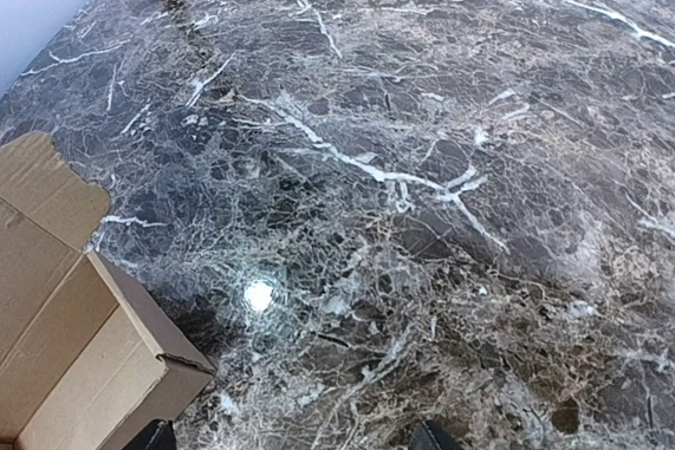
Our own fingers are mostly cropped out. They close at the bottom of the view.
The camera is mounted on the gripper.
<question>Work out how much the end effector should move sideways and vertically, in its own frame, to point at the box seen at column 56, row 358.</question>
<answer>left by 16.1 cm, then down by 8.7 cm</answer>
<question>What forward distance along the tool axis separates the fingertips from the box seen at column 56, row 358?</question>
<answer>around 11.4 cm</answer>
